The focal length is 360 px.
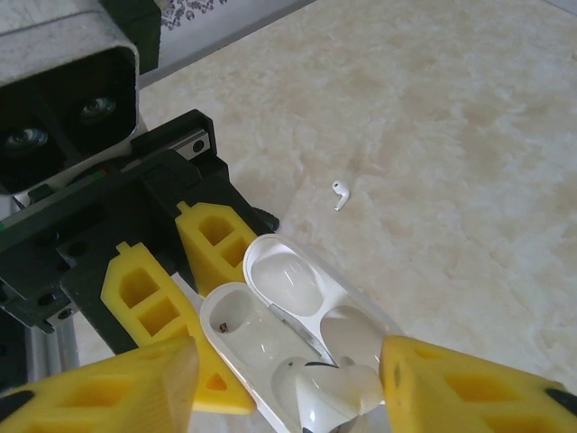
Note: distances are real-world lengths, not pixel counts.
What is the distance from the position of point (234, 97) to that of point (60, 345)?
1.213 ft

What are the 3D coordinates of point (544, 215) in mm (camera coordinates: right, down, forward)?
(240, -5, 328)

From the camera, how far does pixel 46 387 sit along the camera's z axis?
0.07m

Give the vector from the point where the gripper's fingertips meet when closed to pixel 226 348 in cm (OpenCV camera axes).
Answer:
(-1.9, 0.2, 0.9)

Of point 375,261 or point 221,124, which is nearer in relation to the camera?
point 375,261

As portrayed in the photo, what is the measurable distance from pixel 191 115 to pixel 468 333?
27.4cm

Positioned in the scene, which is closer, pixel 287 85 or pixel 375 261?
pixel 375 261

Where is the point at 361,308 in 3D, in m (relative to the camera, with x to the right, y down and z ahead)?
(0.020, 0.024, 0.096)

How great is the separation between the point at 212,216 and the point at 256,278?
0.098 ft

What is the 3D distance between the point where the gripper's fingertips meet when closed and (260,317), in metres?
0.02

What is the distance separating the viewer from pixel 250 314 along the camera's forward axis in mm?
109

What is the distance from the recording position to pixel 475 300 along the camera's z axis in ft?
1.00

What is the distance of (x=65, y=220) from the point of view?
11.3cm

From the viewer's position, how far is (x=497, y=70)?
0.43 metres

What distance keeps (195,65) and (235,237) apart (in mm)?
522

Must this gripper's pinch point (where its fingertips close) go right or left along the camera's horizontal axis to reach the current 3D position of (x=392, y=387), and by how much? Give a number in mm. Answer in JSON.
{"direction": "right", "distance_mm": 25}

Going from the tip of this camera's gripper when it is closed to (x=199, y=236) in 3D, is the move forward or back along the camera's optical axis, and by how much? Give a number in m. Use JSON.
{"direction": "forward", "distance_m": 0.028}

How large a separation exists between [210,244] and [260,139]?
1.143ft

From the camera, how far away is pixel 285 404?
9.4cm

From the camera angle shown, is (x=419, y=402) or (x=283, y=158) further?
(x=283, y=158)

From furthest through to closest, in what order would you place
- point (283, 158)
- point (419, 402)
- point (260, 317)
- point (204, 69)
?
point (204, 69) > point (283, 158) > point (260, 317) > point (419, 402)

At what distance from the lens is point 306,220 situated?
37.7cm

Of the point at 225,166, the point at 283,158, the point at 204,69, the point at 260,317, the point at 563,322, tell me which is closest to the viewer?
the point at 260,317

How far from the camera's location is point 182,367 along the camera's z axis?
0.08 meters

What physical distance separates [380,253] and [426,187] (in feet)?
0.29

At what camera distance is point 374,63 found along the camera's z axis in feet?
1.57

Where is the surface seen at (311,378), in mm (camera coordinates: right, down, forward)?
(6, 41, 92)
